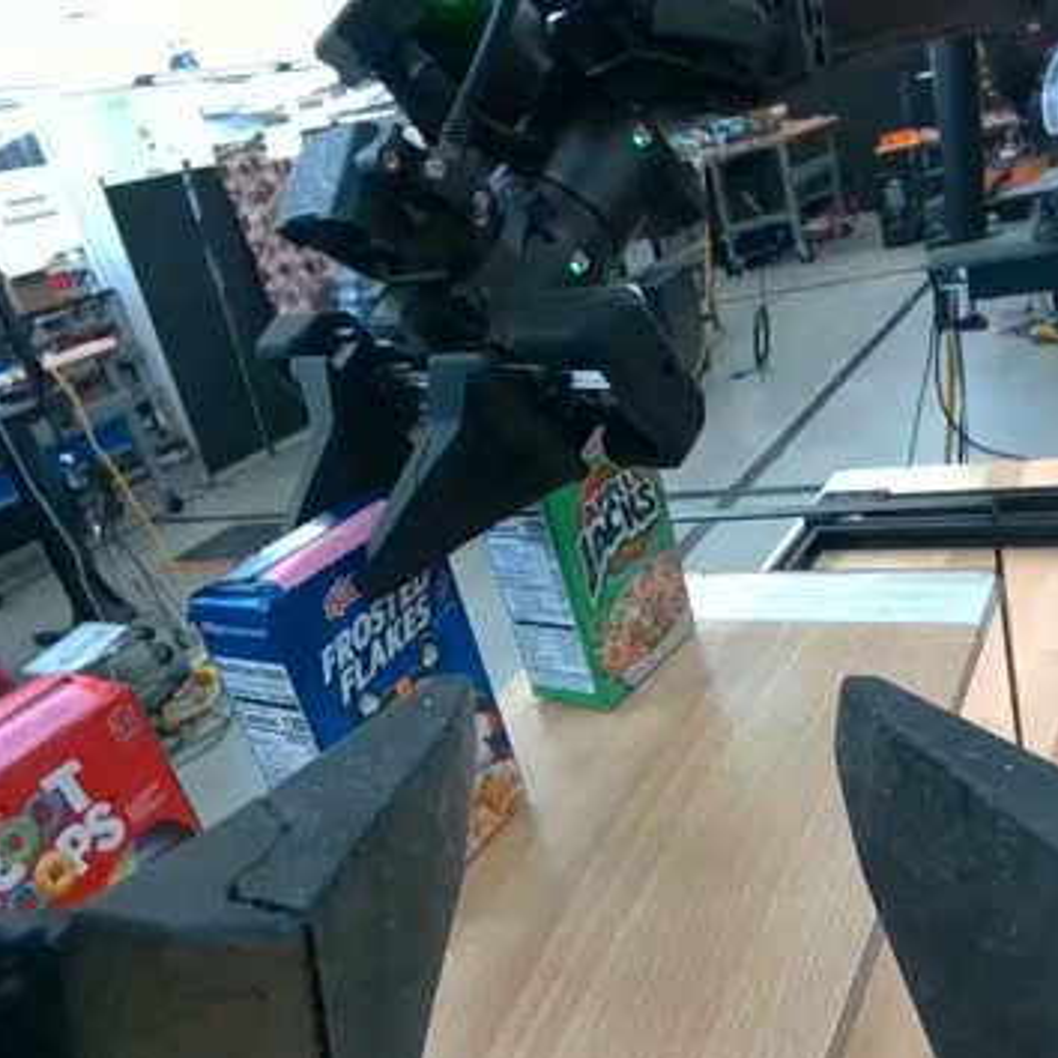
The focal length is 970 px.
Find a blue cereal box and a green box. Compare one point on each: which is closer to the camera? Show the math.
Blue cereal box: at (327, 653), depth ~ 28.6 cm
Green box: at (584, 554), depth ~ 38.7 cm
Comparison: 28.6 < 38.7
Closer to the camera: blue cereal box
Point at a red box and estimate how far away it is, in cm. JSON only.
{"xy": [28, 808], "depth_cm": 21.9}
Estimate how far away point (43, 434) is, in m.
3.14
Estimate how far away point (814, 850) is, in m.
0.30
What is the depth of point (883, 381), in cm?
409.9
